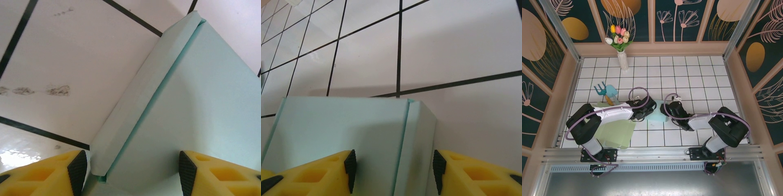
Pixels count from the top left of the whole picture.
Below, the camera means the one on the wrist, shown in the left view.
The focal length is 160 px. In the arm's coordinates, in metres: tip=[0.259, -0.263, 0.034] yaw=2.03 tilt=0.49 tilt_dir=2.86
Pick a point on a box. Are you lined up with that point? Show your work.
Box: pixel (196, 102)
Spot straight below the gripper: (132, 157)
Offset right in the picture: about 0.037 m
Offset up in the picture: about 0.032 m
Picture right, in the arm's axes = (cos(yaw), sin(yaw)) = (cos(2.03), sin(2.03)) = (-0.443, 0.896)
Picture up, in the arm's axes = (-sin(yaw), cos(yaw)) = (-0.896, -0.443)
Move = offset right * picture right + offset up * picture up = 0.037 * (-0.443, 0.896) + 0.032 * (-0.896, -0.443) = (-0.045, 0.019) m
New position = tip + move = (0.259, -0.263) + (-0.045, 0.019) = (0.214, -0.244) m
Length of the move = sqrt((-0.045)^2 + 0.019^2) = 0.049 m
Lined up (within 0.02 m)? 0.049 >= 0.02, so no
